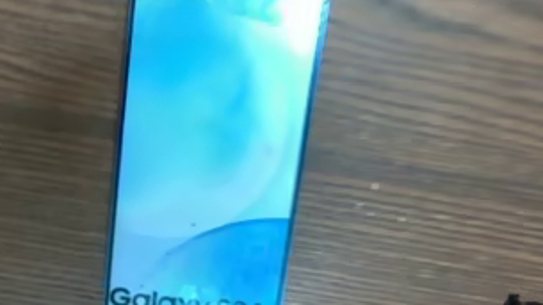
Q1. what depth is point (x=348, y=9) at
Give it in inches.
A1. 9 in

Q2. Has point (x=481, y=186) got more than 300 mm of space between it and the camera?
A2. no

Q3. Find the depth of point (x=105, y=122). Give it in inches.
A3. 9 in

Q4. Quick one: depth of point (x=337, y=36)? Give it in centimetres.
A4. 24 cm

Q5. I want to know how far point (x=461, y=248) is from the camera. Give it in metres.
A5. 0.26 m

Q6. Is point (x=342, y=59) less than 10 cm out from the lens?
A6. no

